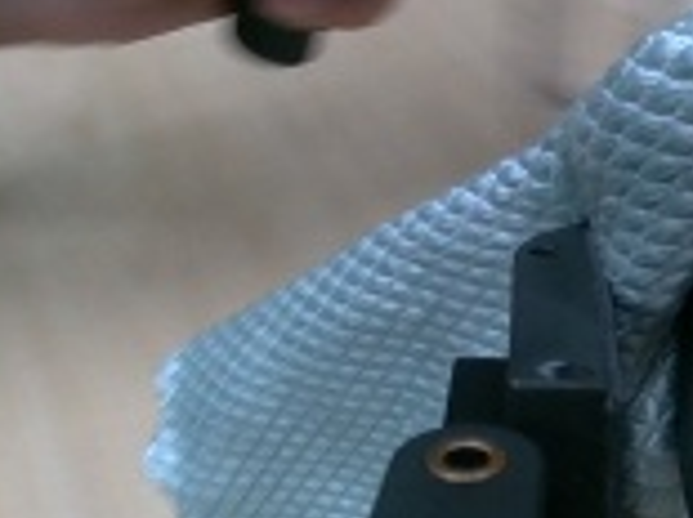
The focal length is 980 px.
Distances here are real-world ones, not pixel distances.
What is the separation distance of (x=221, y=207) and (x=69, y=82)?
0.323ft

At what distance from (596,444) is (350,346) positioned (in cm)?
5.0

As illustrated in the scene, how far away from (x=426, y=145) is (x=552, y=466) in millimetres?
247

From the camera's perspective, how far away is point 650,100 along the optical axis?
85 millimetres

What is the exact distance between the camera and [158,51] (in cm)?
37.6

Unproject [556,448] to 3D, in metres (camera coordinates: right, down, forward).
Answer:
(0.016, 0.014, 0.072)

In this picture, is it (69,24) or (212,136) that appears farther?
(212,136)

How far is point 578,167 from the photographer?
9.5 cm

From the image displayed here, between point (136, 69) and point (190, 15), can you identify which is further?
point (136, 69)

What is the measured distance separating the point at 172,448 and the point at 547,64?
237 mm

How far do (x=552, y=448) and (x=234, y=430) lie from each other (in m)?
0.067

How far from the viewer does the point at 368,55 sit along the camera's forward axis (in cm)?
35.7

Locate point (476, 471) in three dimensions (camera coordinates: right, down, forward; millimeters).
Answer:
(9, 15, 67)

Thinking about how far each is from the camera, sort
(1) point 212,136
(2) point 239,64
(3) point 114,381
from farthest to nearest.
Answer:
(2) point 239,64
(1) point 212,136
(3) point 114,381

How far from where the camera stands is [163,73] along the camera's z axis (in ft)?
1.192

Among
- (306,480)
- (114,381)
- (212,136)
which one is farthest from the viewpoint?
(212,136)

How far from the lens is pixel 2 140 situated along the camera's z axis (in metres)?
0.343

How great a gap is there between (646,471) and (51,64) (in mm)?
327

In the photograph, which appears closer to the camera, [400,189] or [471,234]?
[471,234]

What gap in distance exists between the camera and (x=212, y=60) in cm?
36.7

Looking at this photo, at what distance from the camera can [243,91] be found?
349 millimetres

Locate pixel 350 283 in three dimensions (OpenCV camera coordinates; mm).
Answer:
(1, 3, 116)

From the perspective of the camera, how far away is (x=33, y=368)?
0.265m
